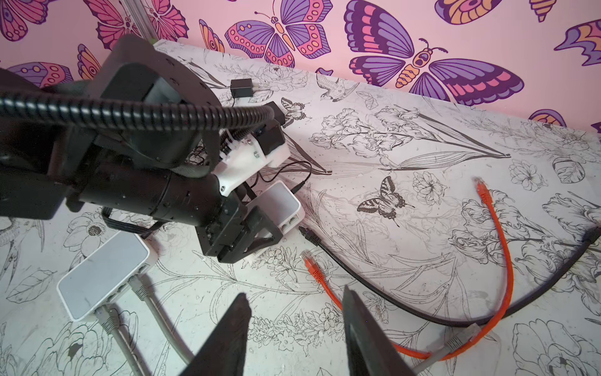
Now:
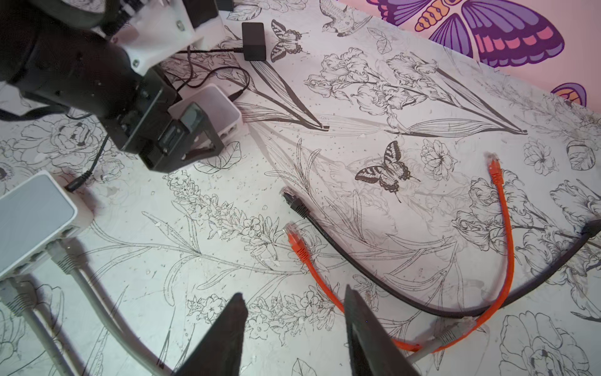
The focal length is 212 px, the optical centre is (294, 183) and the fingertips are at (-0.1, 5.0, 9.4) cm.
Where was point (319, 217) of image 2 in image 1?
[329, 245]
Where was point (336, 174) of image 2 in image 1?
[341, 208]
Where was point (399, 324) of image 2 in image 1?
[410, 335]
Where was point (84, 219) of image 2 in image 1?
[152, 259]
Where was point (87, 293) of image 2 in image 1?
[155, 315]
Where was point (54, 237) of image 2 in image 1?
[134, 273]
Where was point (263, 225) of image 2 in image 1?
[284, 254]
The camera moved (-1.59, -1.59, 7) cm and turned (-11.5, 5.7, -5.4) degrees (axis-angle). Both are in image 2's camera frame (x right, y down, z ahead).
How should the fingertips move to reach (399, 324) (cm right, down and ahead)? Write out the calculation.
Match in image 1: (410, 335)
Lens distortion: small
With the camera's turn undone = (410, 335) rotated by (11.5, -5.7, 5.4) degrees = (362, 281)
Disparity in y = 281 − 324 = -43 px
Pixels from centre = 281 − 183 = 98 px
Depth = (focal length × move down − pixels from centre × move ahead) / disparity = (212 × (-1.59) − 98 × 7) / (-43) = (-337.08 − 686) / (-43) = -1023.08 / (-43) = 23.8 cm
Right of the camera ≈ 11.8 cm
Down from the camera ≈ 14.9 cm
Offset = (right, down, depth) − fingertips = (11.8, 14.9, 23.8) − (-0.1, 5.0, 9.4) = (11.9, 9.9, 14.4) cm
Between the fingers? no
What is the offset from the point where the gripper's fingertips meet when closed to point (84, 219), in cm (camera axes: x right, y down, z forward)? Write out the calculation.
Match in image 1: (152, 259)
Lens distortion: small
With the camera's turn undone = (152, 259) rotated by (11.5, -5.7, 5.4) degrees = (122, 203)
Disparity in x = 122 − 84 = 38 px
Pixels from centre = 122 − 294 = -172 px
Depth = (focal length × move right − pixels from centre × move ahead) / disparity = (212 × (-1.59) − (-172) × 7) / 38 = (-337.08 − (-1204)) / 38 = 866.92 / 38 = 22.8 cm
Right of the camera ≈ -22.7 cm
Down from the camera ≈ 3.7 cm
Offset = (right, down, depth) − fingertips = (-22.7, 3.7, 22.8) − (-0.1, 5.0, 9.4) = (-22.6, -1.3, 13.4) cm
Between the fingers? no
